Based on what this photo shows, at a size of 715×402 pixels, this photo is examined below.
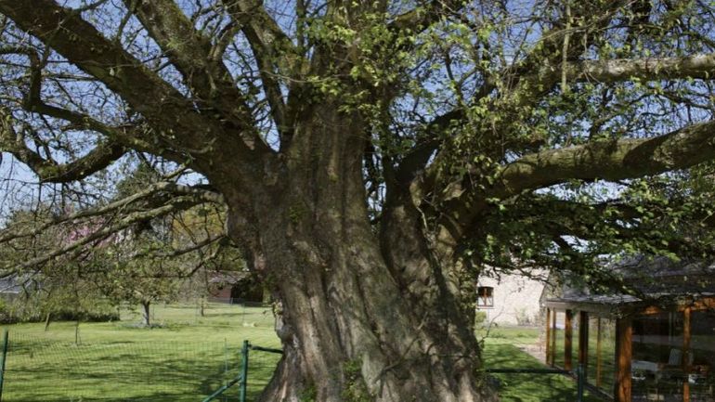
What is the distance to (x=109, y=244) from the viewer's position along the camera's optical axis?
428 inches

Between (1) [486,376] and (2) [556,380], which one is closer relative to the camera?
(1) [486,376]

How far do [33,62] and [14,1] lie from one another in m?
1.15

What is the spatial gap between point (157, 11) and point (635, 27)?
5.55m

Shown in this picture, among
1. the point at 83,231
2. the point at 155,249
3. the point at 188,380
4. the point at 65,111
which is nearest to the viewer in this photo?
the point at 65,111

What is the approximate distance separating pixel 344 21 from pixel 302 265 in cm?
273

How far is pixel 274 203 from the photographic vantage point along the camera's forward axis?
7.77 metres

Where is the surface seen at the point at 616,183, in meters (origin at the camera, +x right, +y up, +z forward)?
(3.24, 0.22, 8.71)

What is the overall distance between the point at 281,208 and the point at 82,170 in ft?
10.5

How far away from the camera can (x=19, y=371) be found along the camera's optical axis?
65.0 ft

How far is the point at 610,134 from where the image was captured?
8398mm

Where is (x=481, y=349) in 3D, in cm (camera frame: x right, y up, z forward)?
(156, -187, 877)

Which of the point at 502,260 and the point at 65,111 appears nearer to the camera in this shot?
the point at 65,111

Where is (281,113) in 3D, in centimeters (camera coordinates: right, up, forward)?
(-92, 106, 848)

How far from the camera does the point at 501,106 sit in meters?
7.33

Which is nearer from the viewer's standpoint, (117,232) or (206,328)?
(117,232)

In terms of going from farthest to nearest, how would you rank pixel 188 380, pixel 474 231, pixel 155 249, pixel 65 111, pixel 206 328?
pixel 206 328 > pixel 188 380 > pixel 155 249 > pixel 474 231 > pixel 65 111

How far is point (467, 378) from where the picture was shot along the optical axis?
794cm

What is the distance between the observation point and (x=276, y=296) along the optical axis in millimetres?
7832

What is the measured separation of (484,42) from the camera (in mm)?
7844

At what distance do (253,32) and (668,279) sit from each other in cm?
1027

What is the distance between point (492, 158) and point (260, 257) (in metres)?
2.87

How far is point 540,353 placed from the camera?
99.7 ft
